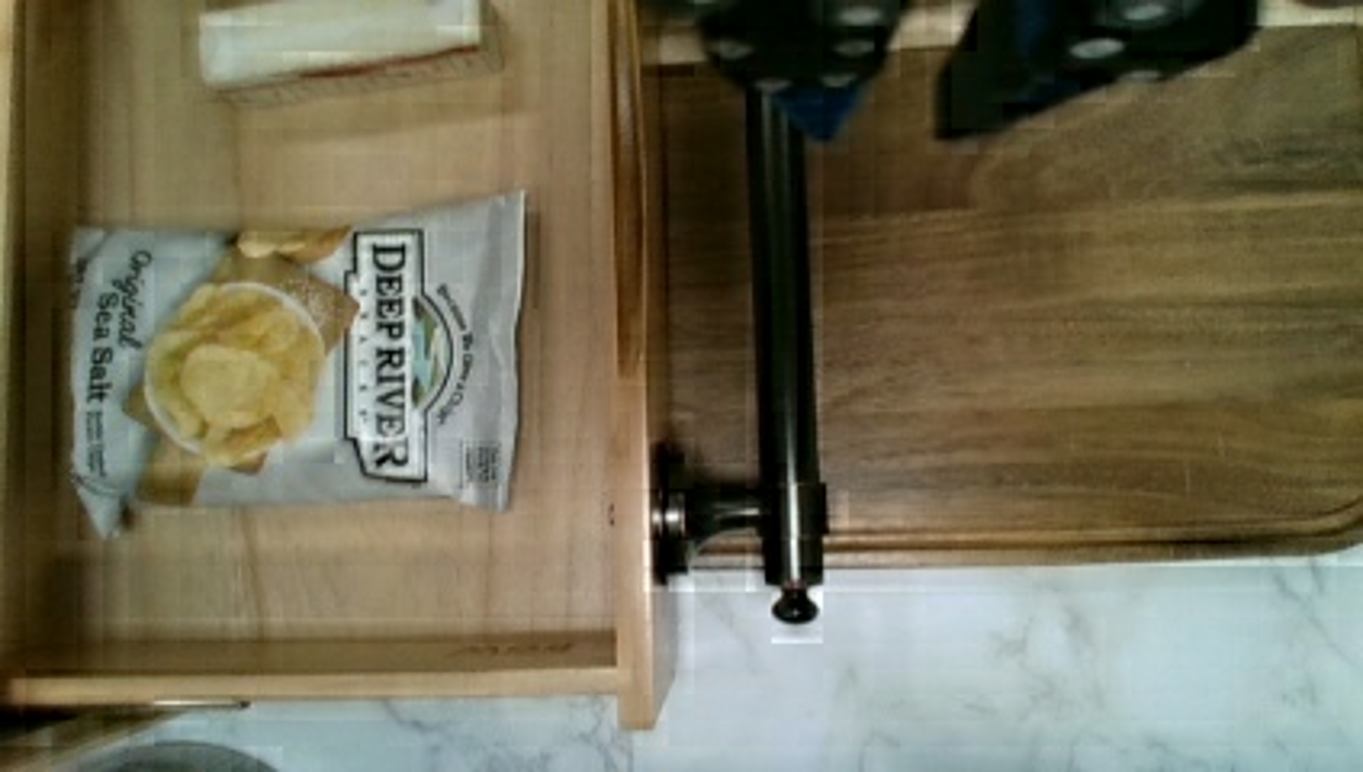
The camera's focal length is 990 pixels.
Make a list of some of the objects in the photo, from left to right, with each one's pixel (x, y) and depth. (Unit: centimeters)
wooden drawer: [110, 120], 43.2 cm
chip bag: [377, 358], 38.4 cm
wooden cutting board: [1117, 323], 41.2 cm

